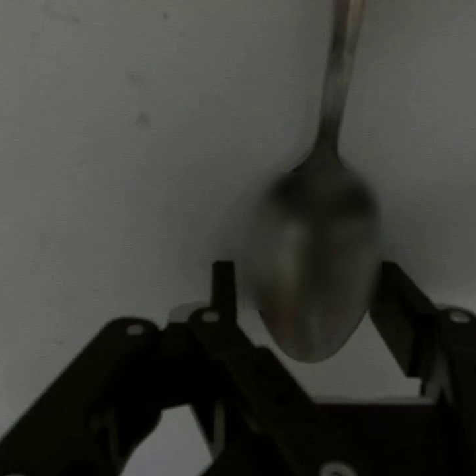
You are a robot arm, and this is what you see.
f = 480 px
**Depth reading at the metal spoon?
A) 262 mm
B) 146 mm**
B) 146 mm

